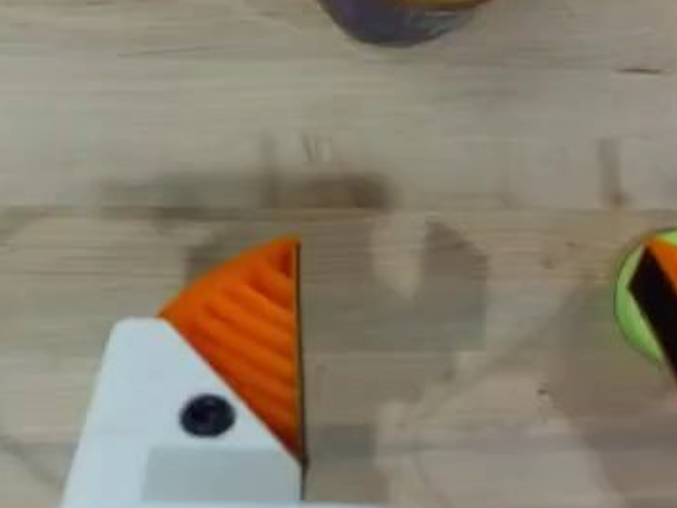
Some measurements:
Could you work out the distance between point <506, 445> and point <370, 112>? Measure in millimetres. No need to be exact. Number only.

227

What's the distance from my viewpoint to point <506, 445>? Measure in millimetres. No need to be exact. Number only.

447

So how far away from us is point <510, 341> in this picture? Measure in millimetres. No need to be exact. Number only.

452

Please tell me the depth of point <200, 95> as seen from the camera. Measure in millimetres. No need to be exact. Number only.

428

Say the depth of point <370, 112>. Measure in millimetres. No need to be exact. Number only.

446

